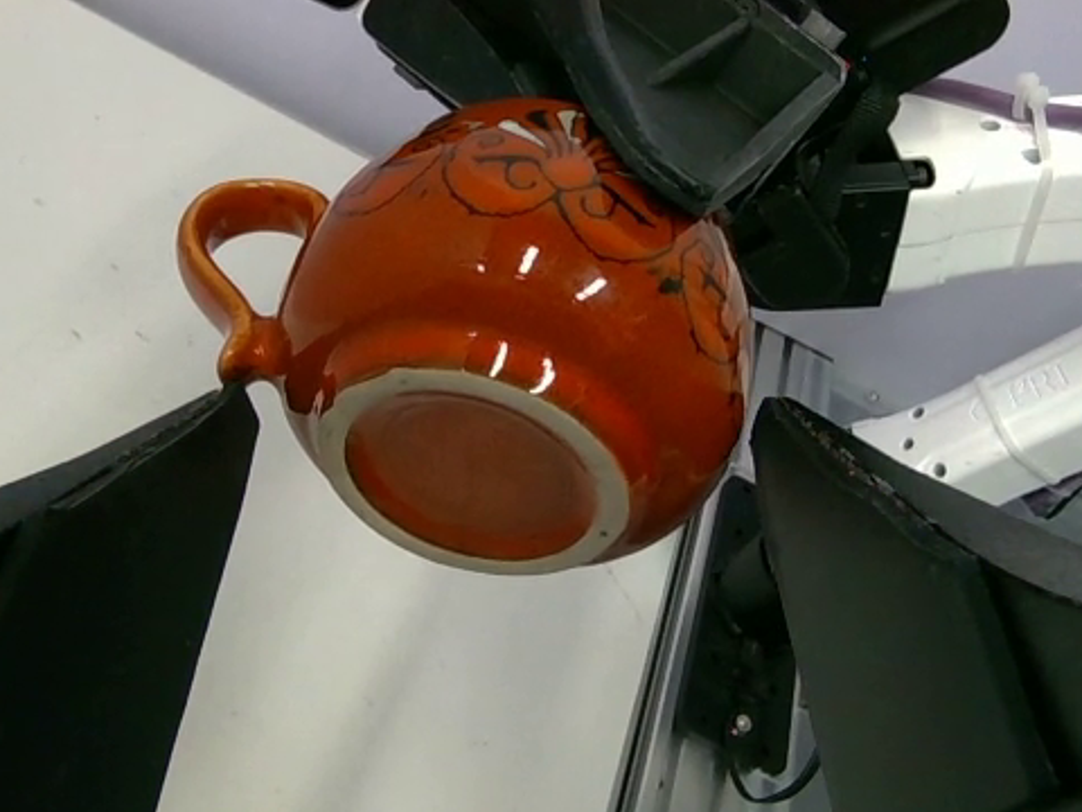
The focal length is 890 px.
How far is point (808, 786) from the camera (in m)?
0.510
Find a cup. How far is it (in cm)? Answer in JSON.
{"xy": [501, 348], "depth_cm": 12.1}
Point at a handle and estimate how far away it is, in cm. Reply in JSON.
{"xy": [231, 210], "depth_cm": 17.5}
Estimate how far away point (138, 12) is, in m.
0.793
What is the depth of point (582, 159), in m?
0.132
